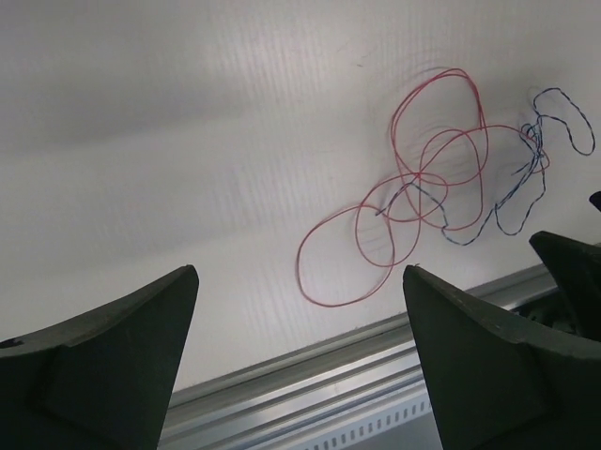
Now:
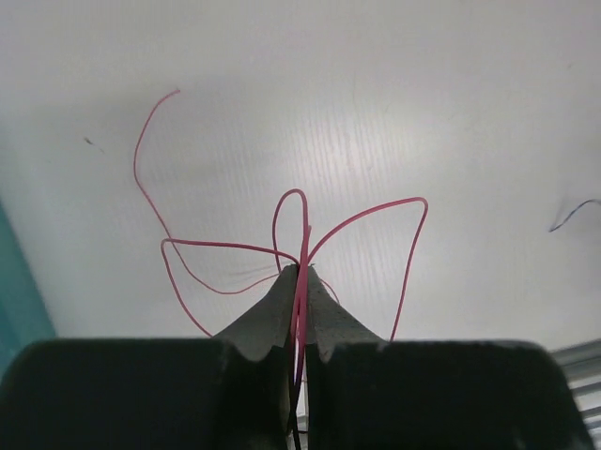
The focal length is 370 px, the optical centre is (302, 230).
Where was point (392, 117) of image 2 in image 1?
[268, 37]
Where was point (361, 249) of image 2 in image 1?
[236, 211]
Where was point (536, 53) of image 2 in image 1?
out of view
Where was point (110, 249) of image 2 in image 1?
out of view
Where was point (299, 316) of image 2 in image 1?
on the gripper
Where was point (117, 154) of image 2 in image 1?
out of view
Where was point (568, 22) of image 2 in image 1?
out of view
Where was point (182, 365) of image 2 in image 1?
on the gripper
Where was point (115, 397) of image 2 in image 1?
on the gripper
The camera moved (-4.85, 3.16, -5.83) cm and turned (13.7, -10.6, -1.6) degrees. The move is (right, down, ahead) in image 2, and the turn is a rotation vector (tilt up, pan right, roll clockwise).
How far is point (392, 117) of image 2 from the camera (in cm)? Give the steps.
Match in image 1: (268, 37)
Lens distortion: small
Without the rotation = (268, 37) rotated by (-13.7, 10.6, 1.6) degrees = (341, 139)
Parallax in x = 341 - 392 = -51 px
Pixels from centre = 341 - 302 = 39 px
Depth = (focal length × move right - pixels from centre × move ahead) / parallax = (370 × (-4.85) - 39 × (-5.83)) / (-51) = (-1794.5 - (-227.37)) / (-51) = -1567.13 / (-51) = 30.7 cm
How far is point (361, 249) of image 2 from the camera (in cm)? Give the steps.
Match in image 1: (236, 211)
Lens distortion: small
Without the rotation = (236, 211) rotated by (-13.7, 10.6, 1.6) degrees = (304, 299)
Parallax in x = 304 - 361 = -57 px
Pixels from centre = 304 - 302 = 2 px
Depth = (focal length × move right - pixels from centre × move ahead) / parallax = (370 × (-4.85) - 2 × (-5.83)) / (-57) = (-1794.5 - (-11.66)) / (-57) = -1782.84 / (-57) = 31.3 cm
